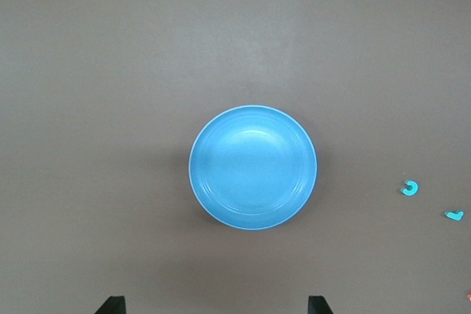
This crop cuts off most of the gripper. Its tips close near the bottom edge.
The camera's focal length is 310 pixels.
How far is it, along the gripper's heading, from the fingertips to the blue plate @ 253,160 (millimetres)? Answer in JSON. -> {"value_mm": 337}
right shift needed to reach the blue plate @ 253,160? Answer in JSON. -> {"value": true}
